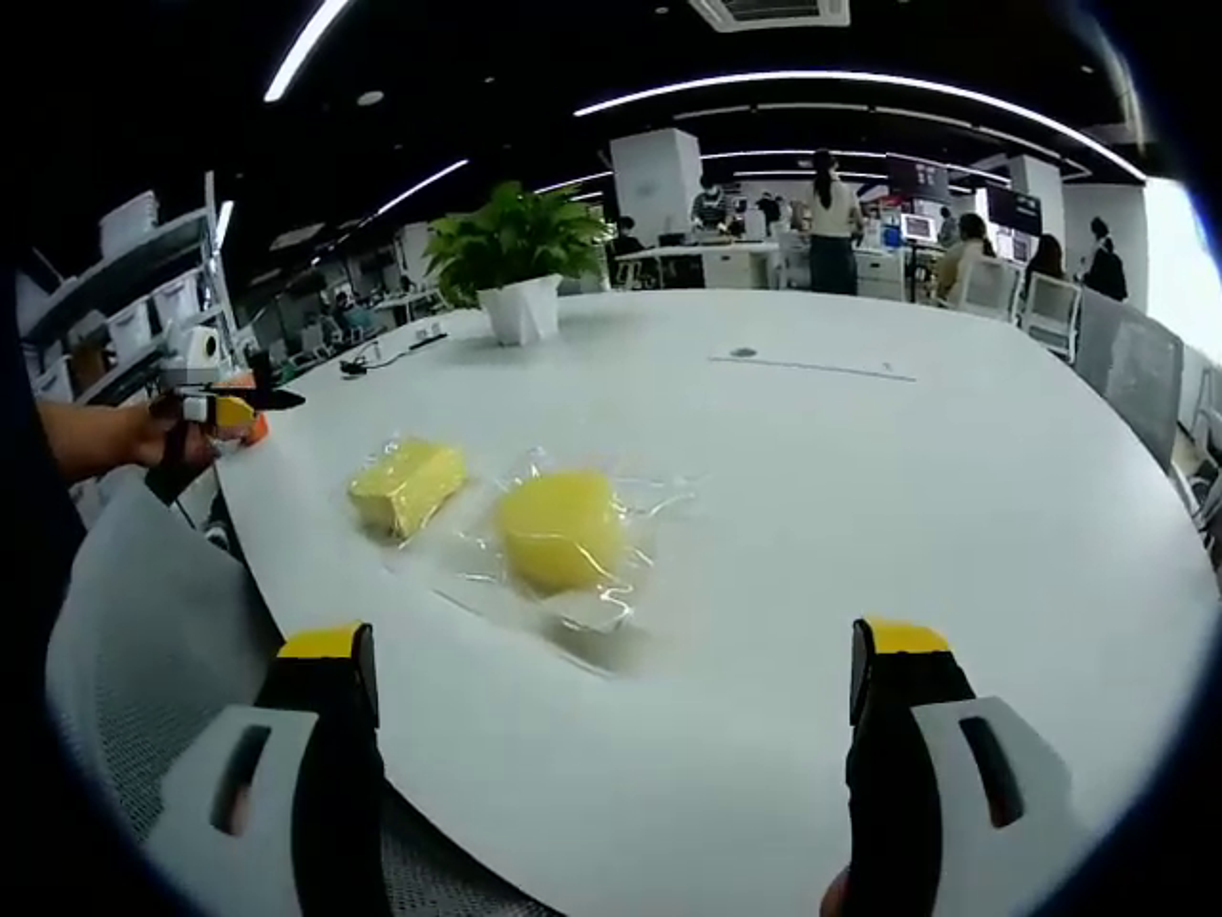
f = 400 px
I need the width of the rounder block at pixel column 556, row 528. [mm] 76
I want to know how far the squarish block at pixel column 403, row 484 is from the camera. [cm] 30.4
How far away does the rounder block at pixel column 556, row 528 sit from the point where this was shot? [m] 0.229
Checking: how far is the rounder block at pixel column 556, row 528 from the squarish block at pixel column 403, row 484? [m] 0.162
